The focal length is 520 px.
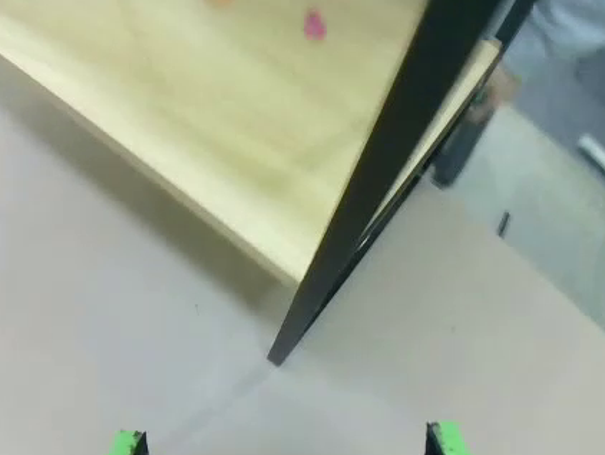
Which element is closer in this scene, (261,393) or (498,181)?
(261,393)

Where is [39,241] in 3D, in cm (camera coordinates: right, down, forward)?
(-20.3, 0.8, 36.5)

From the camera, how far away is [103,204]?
385 millimetres

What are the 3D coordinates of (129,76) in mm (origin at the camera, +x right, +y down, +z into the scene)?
(-84, -77, 241)

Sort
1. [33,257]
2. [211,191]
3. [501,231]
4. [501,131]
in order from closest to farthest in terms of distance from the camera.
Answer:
[211,191] < [33,257] < [501,231] < [501,131]

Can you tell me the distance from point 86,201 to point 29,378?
0.144m

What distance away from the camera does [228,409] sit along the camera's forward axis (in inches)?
13.45

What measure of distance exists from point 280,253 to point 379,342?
18.7cm

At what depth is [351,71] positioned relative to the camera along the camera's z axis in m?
0.262

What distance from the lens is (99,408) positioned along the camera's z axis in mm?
327

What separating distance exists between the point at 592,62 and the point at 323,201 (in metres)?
2.149

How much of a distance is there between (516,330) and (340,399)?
0.528 feet

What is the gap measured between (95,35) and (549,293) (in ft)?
1.303

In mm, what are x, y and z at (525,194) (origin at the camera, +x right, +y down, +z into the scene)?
(702, -115, 1531)

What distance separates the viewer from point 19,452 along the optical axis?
0.999 feet

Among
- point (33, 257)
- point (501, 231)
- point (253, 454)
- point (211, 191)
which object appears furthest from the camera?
point (501, 231)

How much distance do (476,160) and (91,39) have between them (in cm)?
145.7

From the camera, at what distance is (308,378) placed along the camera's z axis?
1.176 ft

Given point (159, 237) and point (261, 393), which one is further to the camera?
point (159, 237)

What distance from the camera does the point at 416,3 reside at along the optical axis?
291 millimetres

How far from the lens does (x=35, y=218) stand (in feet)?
1.219

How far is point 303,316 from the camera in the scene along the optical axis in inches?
9.07

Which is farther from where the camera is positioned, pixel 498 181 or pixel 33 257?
pixel 498 181
